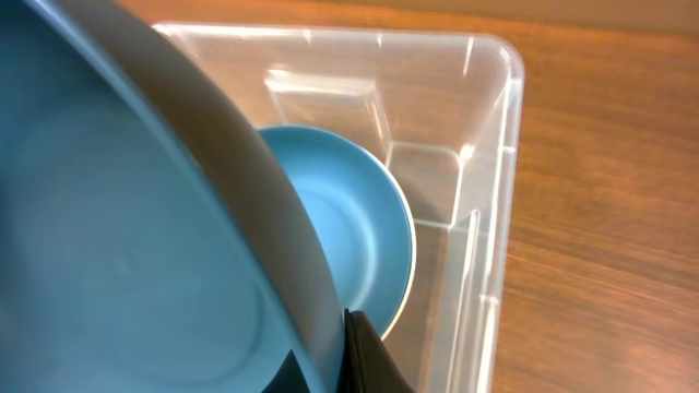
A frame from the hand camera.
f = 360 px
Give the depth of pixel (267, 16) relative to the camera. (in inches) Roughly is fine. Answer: 17 in
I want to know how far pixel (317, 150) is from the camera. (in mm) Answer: 303 mm
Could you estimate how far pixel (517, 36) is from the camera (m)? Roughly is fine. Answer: 0.37 m
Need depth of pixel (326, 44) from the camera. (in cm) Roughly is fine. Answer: 26 cm
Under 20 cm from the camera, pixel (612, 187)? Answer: no
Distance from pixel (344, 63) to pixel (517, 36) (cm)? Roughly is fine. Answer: 21 cm
